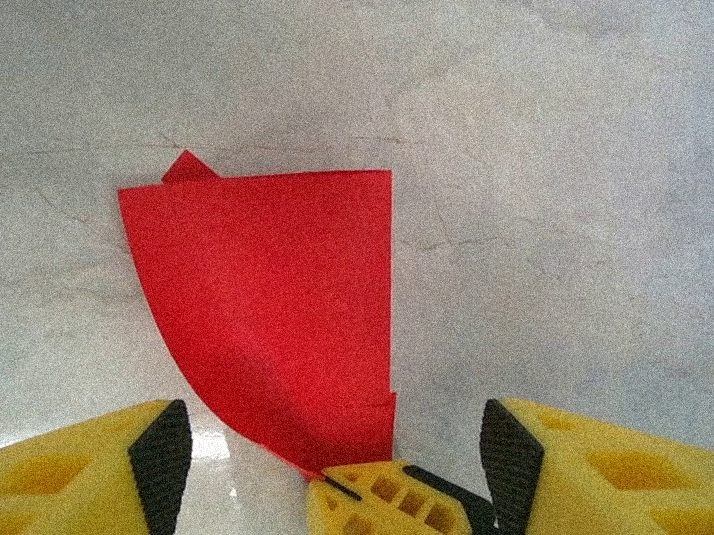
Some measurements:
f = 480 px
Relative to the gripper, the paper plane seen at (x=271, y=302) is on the left.
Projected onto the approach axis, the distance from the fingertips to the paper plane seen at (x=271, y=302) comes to 0.092 m.
